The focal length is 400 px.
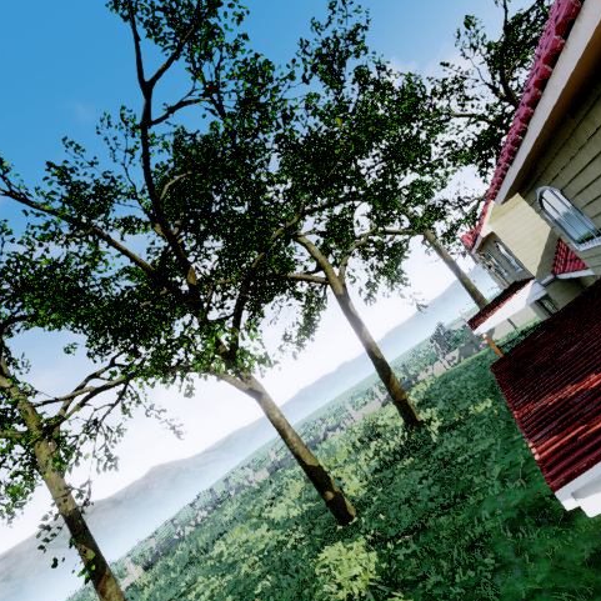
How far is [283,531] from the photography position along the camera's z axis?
2059 cm

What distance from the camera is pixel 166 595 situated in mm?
22471

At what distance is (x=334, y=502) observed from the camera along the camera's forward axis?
16.2m

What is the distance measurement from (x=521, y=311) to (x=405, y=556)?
2774cm

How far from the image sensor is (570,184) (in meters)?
7.66

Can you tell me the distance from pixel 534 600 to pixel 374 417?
2443 cm

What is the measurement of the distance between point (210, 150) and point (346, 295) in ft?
37.7

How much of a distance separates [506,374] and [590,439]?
4.08 metres

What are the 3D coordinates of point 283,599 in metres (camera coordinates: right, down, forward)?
(-0.63, 9.44, 13.25)

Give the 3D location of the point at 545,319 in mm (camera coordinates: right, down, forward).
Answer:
(12985, 915, 22455)

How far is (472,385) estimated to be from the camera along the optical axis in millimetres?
24417

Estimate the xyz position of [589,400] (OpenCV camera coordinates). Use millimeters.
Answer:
(2918, 1001, 4357)

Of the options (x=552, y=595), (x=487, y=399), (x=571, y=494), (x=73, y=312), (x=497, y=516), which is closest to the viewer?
(x=571, y=494)

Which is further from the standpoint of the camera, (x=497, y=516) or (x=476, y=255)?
(x=476, y=255)

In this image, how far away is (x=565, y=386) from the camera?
517cm

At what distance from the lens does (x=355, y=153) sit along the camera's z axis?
1759cm

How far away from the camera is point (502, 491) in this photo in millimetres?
11323

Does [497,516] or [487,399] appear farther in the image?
[487,399]

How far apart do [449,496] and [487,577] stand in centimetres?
453

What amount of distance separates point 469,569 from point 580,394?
6.34m

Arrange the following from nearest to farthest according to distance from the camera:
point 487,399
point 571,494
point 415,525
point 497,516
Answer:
point 571,494 < point 497,516 < point 415,525 < point 487,399

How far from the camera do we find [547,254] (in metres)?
16.7

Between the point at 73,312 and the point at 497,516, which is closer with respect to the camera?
the point at 497,516
